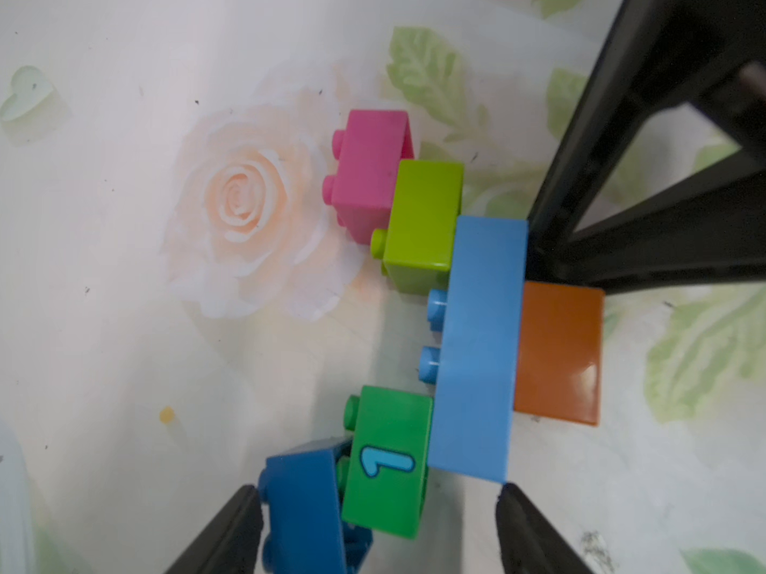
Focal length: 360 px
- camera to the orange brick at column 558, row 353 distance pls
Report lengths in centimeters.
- Maybe 9.1 centimeters.
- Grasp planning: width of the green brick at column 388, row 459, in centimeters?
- Probably around 2.0 centimeters.
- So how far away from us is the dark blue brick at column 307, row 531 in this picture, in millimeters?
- Roughly 94 millimeters.
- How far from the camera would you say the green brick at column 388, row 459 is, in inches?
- Looks like 3.7 inches.
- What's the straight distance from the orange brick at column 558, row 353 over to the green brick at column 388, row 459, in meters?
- Roughly 0.050 meters.
